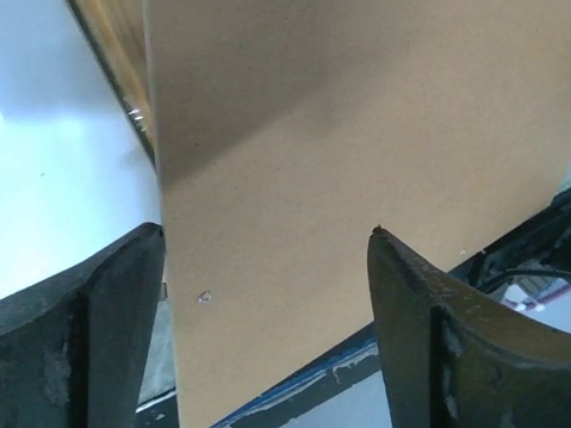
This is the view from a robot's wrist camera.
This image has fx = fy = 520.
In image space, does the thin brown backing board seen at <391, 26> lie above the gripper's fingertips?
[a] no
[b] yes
b
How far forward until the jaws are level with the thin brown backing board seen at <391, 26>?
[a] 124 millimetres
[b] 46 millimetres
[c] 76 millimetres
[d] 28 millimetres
c
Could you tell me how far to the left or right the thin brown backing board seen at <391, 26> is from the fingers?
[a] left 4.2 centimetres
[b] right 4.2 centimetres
b
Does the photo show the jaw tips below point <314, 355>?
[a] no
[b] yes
a
